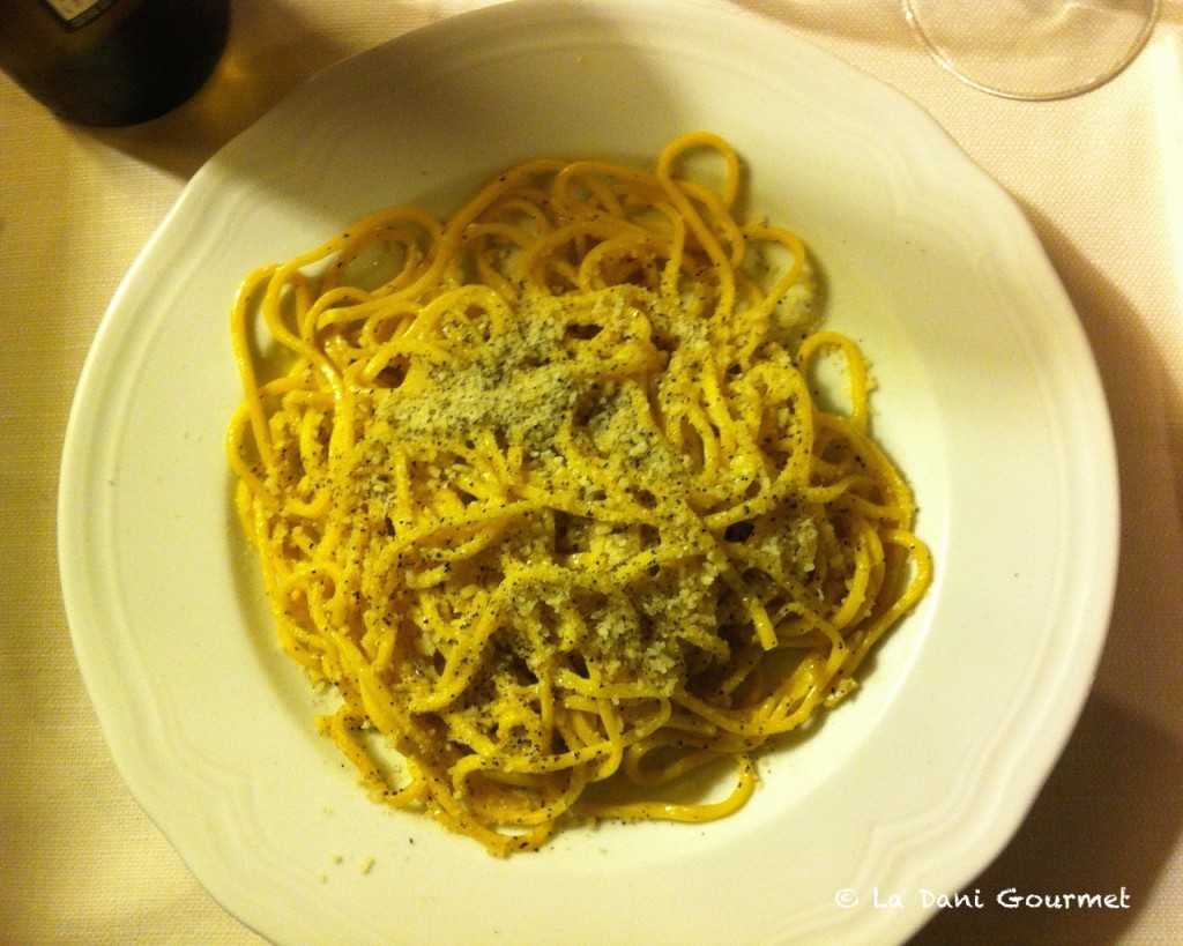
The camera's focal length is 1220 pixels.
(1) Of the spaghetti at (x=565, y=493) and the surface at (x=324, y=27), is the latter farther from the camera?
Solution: yes
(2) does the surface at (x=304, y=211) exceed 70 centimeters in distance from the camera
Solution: no
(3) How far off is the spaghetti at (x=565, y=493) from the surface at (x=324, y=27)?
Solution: 16.0 centimeters
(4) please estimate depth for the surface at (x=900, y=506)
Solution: 30.4 centimeters
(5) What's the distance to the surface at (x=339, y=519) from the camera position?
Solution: 30.0 centimeters
